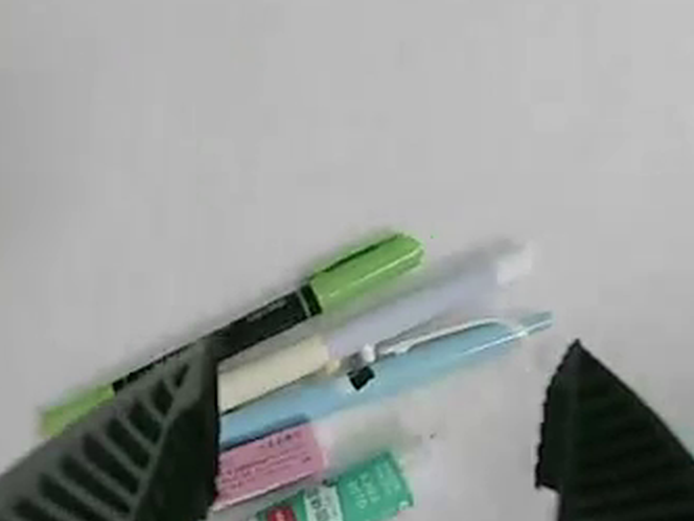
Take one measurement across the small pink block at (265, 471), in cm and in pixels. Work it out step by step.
True span ≈ 1.6 cm
Edge pixels: (255, 441), (272, 490)
Span in pixels = √((272 − 255)² + (490 − 441)²) = 52 px
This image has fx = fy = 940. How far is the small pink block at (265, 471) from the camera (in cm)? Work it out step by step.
Depth = focal length × true span / span in pixels = 940 × 1.6 / 52 = 28.9 cm
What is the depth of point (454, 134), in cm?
35.0
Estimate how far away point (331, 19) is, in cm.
36.7
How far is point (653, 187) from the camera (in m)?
0.34
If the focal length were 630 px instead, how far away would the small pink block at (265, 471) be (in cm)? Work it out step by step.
Depth = focal length × true span / span in pixels = 630 × 1.6 / 52 = 19.4 cm
